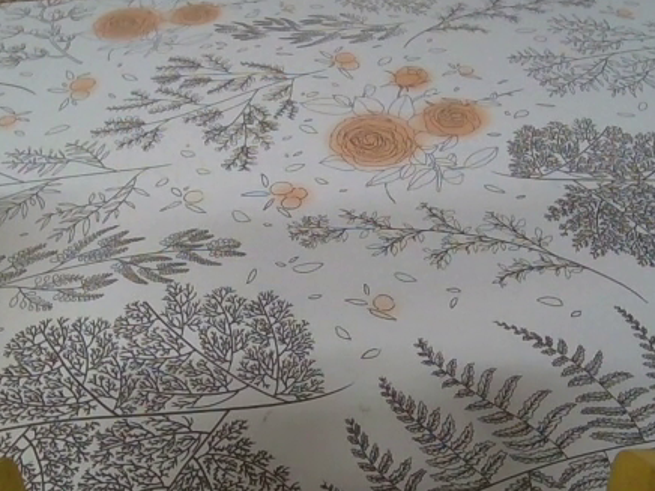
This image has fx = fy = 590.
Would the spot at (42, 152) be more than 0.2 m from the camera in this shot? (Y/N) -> Y
